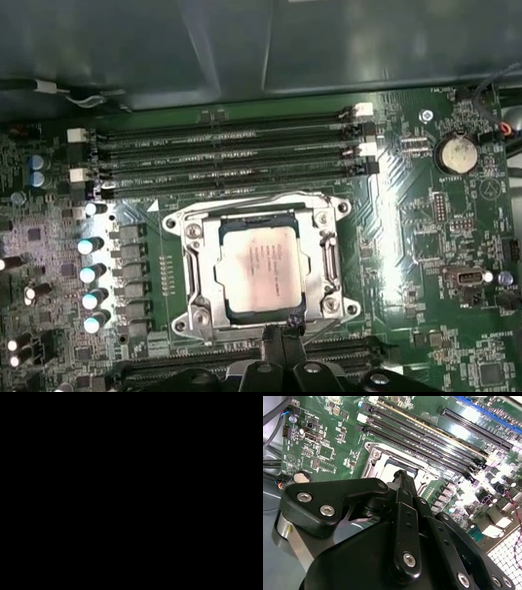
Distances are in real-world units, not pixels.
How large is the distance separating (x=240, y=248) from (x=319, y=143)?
2.83 inches

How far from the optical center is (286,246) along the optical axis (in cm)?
20.6

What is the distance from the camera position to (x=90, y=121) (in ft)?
0.70

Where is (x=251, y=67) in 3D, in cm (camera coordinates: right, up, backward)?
(-0.4, 5.7, -16.8)

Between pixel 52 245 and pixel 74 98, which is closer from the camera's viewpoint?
pixel 74 98

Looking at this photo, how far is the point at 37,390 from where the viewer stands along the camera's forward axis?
8.12 inches

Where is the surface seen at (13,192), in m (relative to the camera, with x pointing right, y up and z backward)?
(-0.137, 0.002, -0.211)

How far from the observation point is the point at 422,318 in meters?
0.22

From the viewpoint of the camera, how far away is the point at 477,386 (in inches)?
8.55

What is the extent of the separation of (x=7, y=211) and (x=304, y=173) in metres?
0.17

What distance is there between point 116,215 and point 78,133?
0.05 m

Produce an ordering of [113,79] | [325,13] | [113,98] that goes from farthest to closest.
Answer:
1. [113,98]
2. [113,79]
3. [325,13]

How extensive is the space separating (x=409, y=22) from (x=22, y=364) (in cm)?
25.1

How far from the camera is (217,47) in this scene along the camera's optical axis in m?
0.14

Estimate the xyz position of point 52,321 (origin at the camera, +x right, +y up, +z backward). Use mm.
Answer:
(-115, -69, -210)

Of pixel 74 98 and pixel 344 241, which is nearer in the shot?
pixel 74 98

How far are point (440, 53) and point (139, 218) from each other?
17.1 cm

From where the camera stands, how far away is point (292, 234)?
8.12 inches

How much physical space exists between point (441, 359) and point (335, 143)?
0.441ft

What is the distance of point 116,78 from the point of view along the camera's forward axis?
0.17 m

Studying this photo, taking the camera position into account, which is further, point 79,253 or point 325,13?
point 79,253

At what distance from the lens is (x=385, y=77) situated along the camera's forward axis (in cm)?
20.1

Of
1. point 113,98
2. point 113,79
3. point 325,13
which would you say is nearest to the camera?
point 325,13
